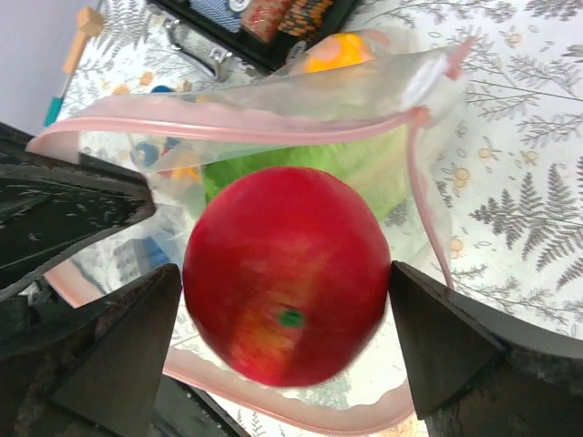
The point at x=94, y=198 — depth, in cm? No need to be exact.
approx. 13 centimetres
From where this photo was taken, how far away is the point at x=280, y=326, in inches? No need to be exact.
approx. 4 inches
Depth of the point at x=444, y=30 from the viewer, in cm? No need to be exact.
approx. 35 centimetres
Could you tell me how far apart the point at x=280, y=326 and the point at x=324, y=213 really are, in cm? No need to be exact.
approx. 4 centimetres
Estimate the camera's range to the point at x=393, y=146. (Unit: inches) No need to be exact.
approx. 10 inches
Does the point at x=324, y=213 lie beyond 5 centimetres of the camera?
yes
